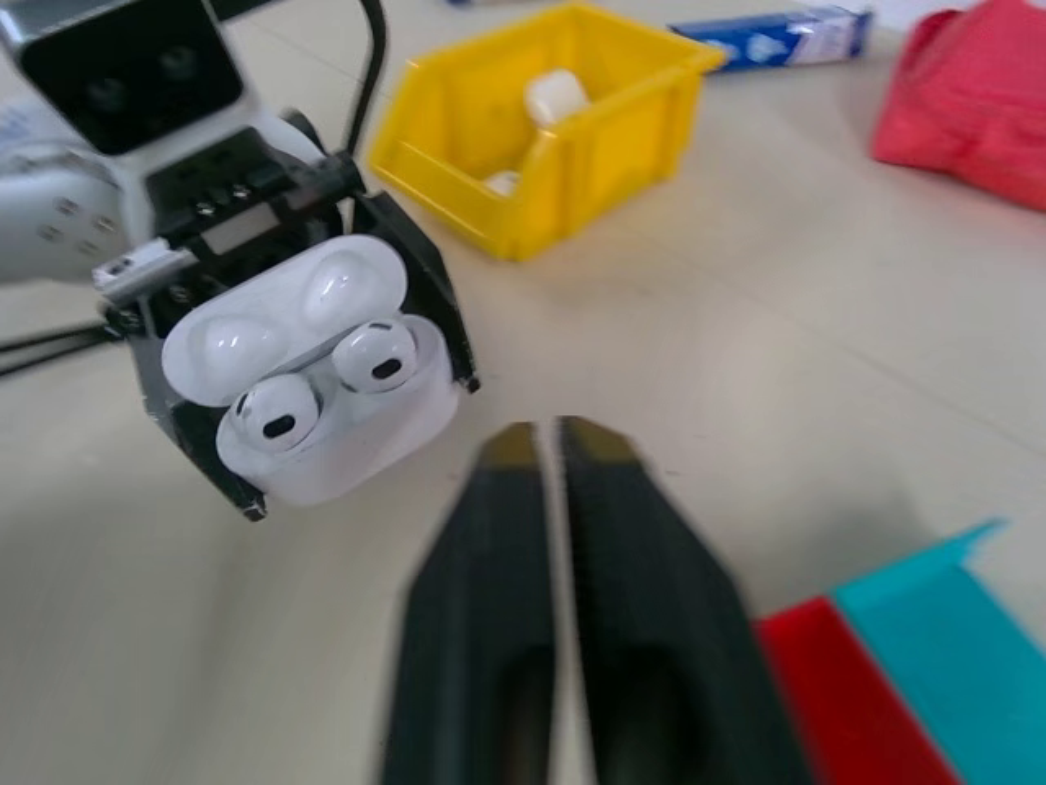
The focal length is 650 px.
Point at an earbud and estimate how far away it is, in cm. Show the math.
Pixel: (376, 358)
Edges: (336, 366), (415, 347)
Size in the image = sqrt((415 - 336)**2 + (366 - 347)**2) = 81 px
Physical size ~ 1.8 cm
Distance from the camera = focal length * physical size / size in the image = 650 * 1.8 / 81 = 14.4 cm
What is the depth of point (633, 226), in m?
0.40
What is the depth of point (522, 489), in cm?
7.2
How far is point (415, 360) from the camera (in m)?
0.15
